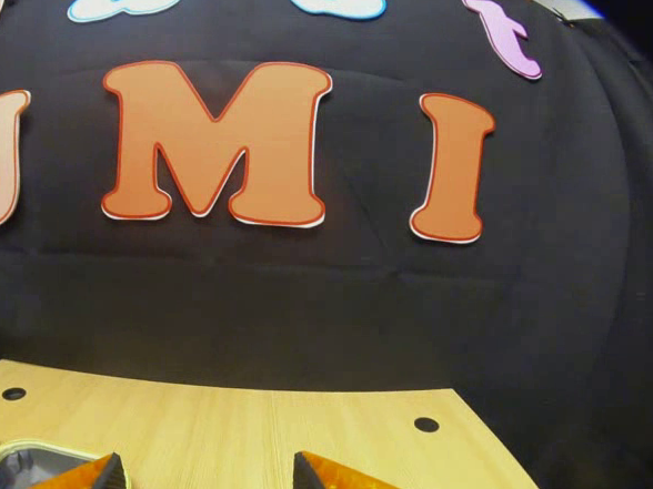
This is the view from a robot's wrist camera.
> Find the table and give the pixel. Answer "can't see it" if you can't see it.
(212, 425)
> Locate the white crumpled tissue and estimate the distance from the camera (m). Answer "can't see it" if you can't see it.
can't see it
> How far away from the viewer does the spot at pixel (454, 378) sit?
0.687 m
